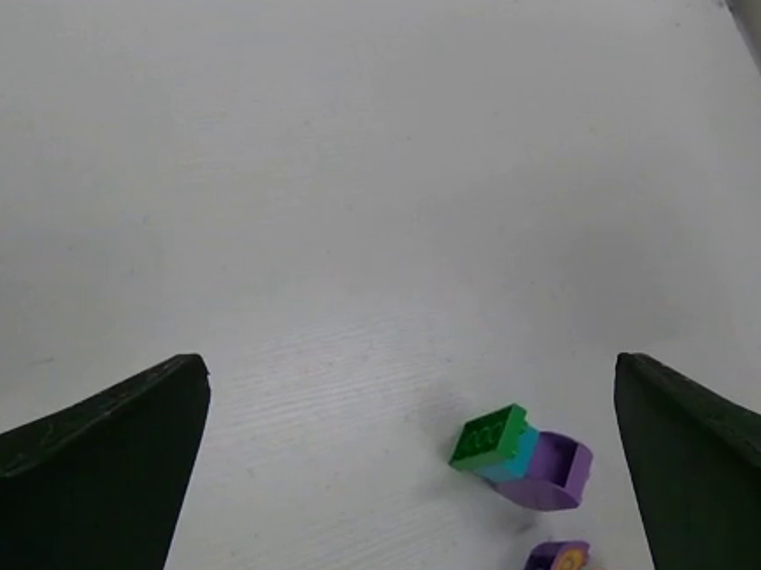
Where, right or left, would the purple block at [554, 481] be in a left-right mirrored copy of the picture?

left

Would turning the camera left reduce the error in centring the purple block at [554, 481]?

no

